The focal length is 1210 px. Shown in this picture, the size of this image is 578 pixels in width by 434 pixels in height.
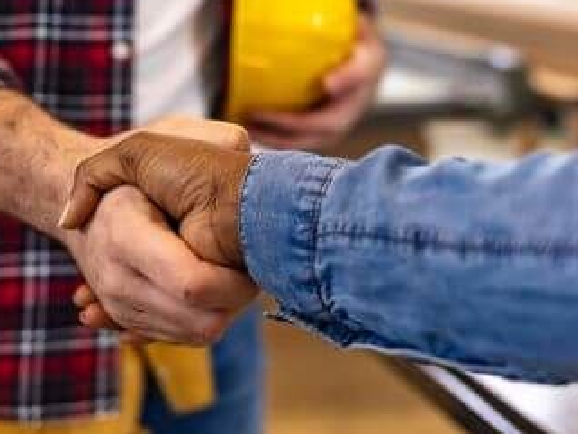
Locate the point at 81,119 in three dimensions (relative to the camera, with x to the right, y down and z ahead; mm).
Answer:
(-141, -66, 828)

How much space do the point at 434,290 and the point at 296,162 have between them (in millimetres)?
101

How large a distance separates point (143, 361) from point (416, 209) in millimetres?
505

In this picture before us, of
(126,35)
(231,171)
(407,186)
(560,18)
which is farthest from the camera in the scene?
(560,18)

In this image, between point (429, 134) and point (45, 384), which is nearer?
point (45, 384)

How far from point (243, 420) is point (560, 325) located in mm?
637

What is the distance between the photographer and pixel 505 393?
0.81m

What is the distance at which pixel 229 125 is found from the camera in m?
0.61

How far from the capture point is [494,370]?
448 mm

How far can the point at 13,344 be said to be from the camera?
84cm

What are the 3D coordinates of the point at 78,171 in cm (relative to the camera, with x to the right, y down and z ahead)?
(-11, -2, 61)

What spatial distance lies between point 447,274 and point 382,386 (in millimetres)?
1628

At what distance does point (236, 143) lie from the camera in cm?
59

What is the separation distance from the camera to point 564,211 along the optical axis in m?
0.40

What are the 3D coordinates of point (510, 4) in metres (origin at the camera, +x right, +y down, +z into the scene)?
(0.45, -0.43, 2.43)

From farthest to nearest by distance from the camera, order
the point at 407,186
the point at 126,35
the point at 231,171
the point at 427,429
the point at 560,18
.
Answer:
the point at 560,18 → the point at 427,429 → the point at 126,35 → the point at 231,171 → the point at 407,186

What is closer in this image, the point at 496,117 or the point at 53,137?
the point at 53,137

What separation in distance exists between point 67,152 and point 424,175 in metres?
0.26

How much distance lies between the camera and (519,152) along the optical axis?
84.7 inches

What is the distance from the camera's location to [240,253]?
0.55 m

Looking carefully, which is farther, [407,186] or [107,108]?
[107,108]

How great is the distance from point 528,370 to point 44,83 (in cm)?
47

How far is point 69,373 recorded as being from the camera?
0.86 metres
